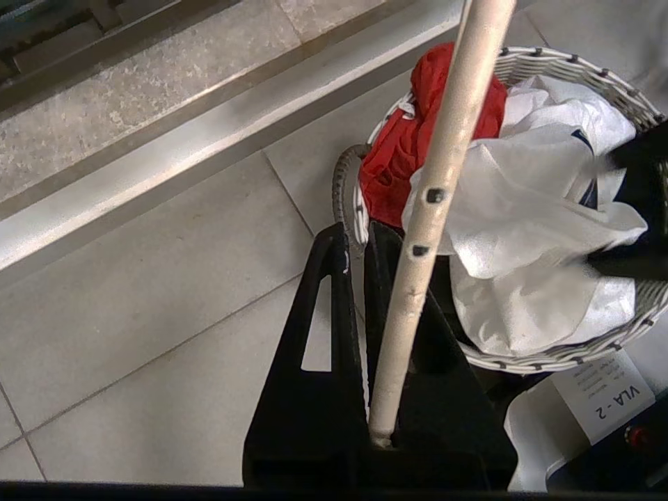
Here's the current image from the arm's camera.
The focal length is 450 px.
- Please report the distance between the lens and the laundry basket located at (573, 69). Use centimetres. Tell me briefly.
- 53.0cm or so.
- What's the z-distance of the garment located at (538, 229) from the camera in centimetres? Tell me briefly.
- Around 36.6cm.
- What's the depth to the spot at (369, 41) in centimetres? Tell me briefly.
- Approximately 72.2cm.
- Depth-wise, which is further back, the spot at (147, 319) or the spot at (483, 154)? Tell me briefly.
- The spot at (147, 319), by depth.
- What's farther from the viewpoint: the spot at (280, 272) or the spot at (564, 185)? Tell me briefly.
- It's the spot at (280, 272).
